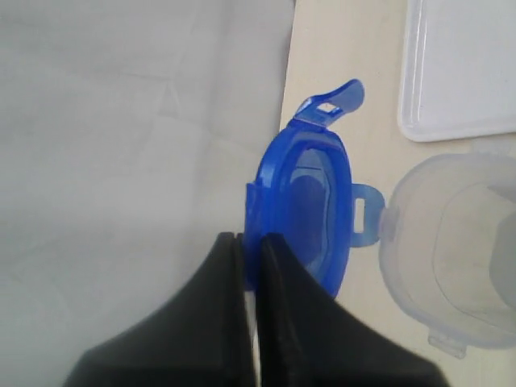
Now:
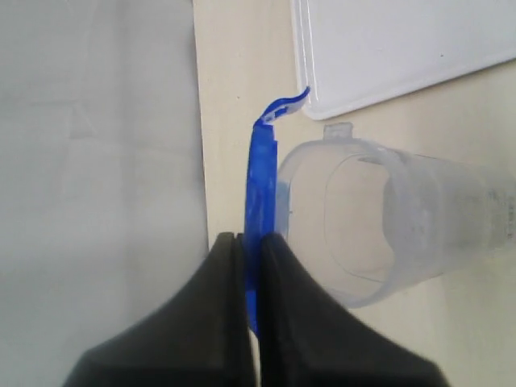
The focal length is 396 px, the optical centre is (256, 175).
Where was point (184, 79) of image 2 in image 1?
[272, 79]
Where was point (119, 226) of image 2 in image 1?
[184, 209]
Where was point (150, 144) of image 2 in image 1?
[228, 136]
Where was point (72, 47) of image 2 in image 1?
[177, 28]
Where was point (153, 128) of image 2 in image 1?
[234, 121]
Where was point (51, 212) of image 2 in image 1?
[125, 181]
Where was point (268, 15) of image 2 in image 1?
[378, 27]
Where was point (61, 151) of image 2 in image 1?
[146, 125]
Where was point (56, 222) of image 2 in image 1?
[128, 192]
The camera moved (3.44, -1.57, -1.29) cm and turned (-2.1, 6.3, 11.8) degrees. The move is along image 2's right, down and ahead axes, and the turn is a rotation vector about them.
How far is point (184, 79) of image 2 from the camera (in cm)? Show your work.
Same point in image 1: (272, 79)
Lens distortion: small
Corrected for the turn = (272, 79) rotated by (2.1, -6.3, -11.8) degrees = (207, 66)
Parallax in x = 207 − 184 = 23 px
Pixels from centre = 207 − 256 = -49 px
Depth = (focal length × move right − pixels from centre × move ahead) / parallax = (396 × 3.44 − (-49) × (-1.29)) / 23 = (1362.24 − 63.21) / 23 = 1299.03 / 23 = 56.5 cm
